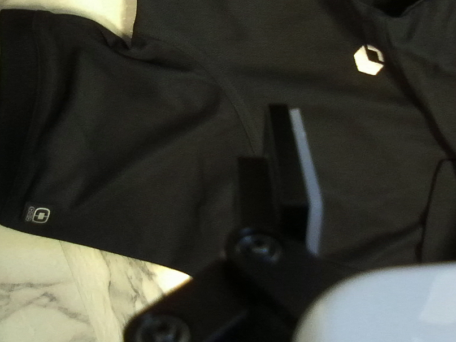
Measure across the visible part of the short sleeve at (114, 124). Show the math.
Real size ≈ 15.3 cm
Edge pixels: (84, 245), (134, 46)
Apparent size = √((134 − 84)² + (245 − 46)²) = 205 px
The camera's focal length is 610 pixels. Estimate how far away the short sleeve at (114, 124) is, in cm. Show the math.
Depth = focal length × real size ÷ apparent size = 610 × 15.3 ÷ 205 = 45.5 cm
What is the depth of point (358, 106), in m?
0.42
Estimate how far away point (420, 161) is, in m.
0.43
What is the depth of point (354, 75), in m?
0.42
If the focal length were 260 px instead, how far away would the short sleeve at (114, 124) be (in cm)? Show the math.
Depth = focal length × real size ÷ apparent size = 260 × 15.3 ÷ 205 = 19.4 cm
